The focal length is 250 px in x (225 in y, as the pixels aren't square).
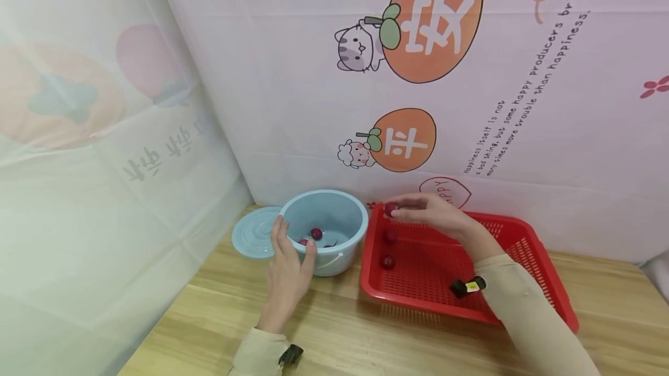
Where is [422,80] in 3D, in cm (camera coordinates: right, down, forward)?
(15.1, -19.2, 39.9)

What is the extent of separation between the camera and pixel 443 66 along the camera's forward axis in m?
0.38

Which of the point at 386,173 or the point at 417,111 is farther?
the point at 386,173

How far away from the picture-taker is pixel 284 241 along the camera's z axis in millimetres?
479

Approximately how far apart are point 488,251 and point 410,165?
0.22 m

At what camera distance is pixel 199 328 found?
50.8 centimetres

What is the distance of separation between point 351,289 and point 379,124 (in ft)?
1.32

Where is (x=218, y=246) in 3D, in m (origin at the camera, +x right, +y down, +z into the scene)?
(-0.296, 0.177, 0.675)

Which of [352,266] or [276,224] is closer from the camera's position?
[276,224]

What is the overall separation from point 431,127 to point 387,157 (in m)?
0.11

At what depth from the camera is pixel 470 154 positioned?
47.9 cm

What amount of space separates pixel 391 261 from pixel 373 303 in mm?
109

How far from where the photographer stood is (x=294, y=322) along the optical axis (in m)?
0.51

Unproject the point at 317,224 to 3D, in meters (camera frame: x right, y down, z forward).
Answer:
(-0.027, 0.110, 0.666)

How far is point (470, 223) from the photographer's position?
0.42m

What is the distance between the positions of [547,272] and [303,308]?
1.582ft

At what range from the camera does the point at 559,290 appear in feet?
1.43

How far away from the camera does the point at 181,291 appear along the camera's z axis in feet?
1.89

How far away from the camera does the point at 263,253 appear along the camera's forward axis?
643mm

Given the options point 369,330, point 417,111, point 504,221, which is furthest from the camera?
point 504,221

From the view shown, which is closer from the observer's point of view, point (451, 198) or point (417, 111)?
point (417, 111)

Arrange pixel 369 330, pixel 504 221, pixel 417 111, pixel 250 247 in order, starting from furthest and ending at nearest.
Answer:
pixel 250 247 → pixel 504 221 → pixel 369 330 → pixel 417 111

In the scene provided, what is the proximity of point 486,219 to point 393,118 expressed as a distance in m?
0.36
